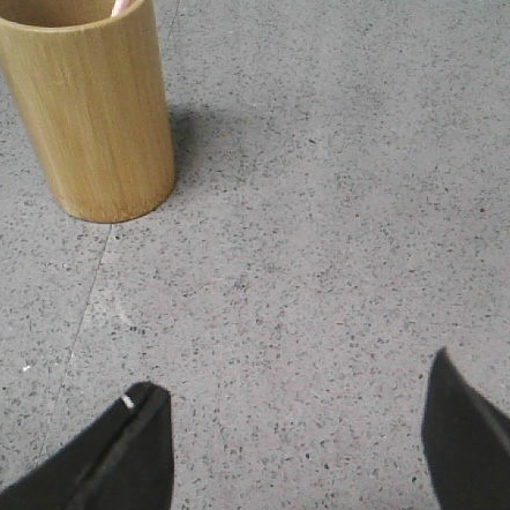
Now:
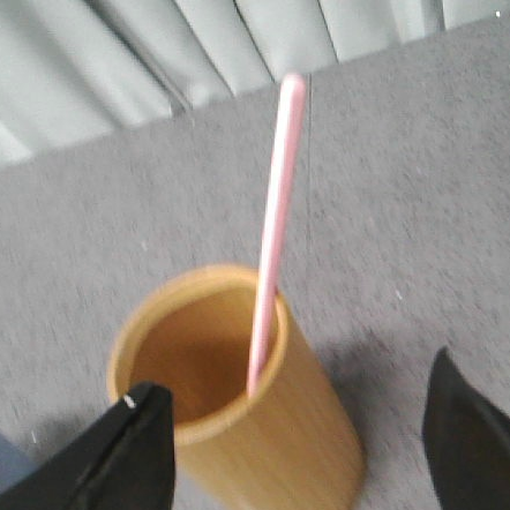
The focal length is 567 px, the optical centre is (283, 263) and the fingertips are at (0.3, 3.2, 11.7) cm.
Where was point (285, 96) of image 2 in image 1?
out of view
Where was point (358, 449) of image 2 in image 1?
[172, 163]
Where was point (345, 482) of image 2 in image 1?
[156, 177]
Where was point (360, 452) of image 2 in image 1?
[173, 169]
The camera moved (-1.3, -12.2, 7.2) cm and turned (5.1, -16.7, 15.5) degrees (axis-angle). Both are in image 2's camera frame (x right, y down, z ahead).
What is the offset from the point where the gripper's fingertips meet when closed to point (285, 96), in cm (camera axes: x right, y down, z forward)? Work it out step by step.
Match in image 1: out of view, so can't triangulate
Estimated depth ≈ 18.3 cm
Right of the camera = (x − centre x) × depth / focal length = (285 − 283) × 18.3 / 567 = 0.1 cm
Down from the camera = (y − centre y) × depth / focal length = (96 − 263) × 18.3 / 567 = -5.4 cm
Offset = (right, down, depth) − fingertips = (0.1, -5.4, 18.3) − (0.3, 3.2, 11.7) = (-0.2, -8.6, 6.6) cm
Is that point where the fingertips would close? no
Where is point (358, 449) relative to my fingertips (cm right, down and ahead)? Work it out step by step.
Match in image 1: (172, 163)
Lens distortion: small
With the camera's turn undone = (172, 163) rotated by (-5.1, 16.7, -15.5) degrees = (322, 226)
Parallax in y = 226 − 449 = -223 px
Pixels from centre = 226 − 263 = -37 px
Depth = (focal length × move down − pixels from centre × move ahead) / parallax = (567 × (-12.2) − (-37) × 7.2) / (-223) = (-6917.4 − (-266.4)) / (-223) = -6651 / (-223) = 29.8 cm
Right of the camera = (x − centre x) × depth / focal length = (358 − 283) × 29.8 / 567 = 3.9 cm
Down from the camera = (y − centre y) × depth / focal length = (449 − 263) × 29.8 / 567 = 9.8 cm
Offset = (right, down, depth) − fingertips = (3.9, 9.8, 29.8) − (0.3, 3.2, 11.7) = (3.6, 6.6, 18.1) cm
Is that point where the fingertips would close? no
